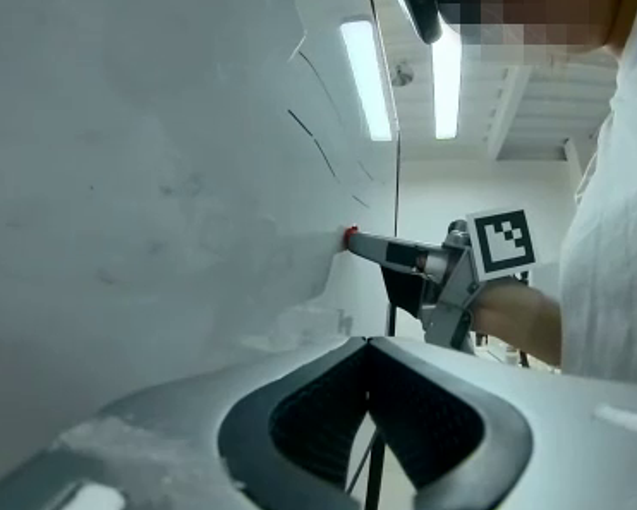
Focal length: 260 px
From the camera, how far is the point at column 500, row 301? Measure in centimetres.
21.5 cm
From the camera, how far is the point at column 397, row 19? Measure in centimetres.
120.1 cm
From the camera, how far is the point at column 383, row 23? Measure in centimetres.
125.0 cm
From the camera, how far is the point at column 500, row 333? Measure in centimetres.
22.0 cm
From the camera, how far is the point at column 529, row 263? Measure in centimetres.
20.1 cm
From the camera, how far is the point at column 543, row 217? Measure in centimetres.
211.3 cm
